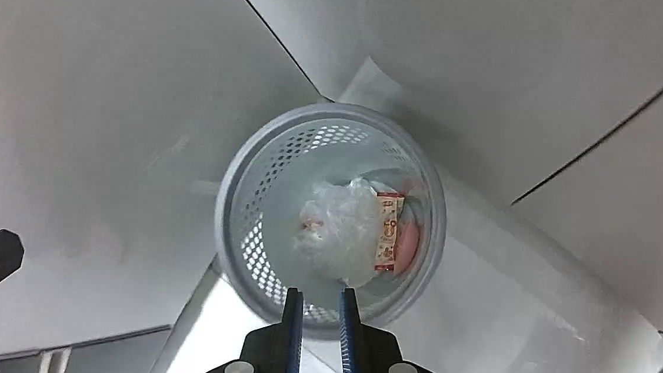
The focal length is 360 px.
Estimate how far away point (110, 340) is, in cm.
46.5
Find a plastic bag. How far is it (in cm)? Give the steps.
Position in the image: (341, 225)
Edges: (331, 278), (344, 186)
Apparent span = √((344 - 331)² + (278 - 186)²) = 93 px
Physical span ≈ 14.7 cm
Distance from the camera = focal length × physical span / apparent span = 360 × 14.7 / 93 = 56.9 cm
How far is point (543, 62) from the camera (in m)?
0.158
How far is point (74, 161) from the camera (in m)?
0.271
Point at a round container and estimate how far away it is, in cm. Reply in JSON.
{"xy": [332, 143], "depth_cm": 47.6}
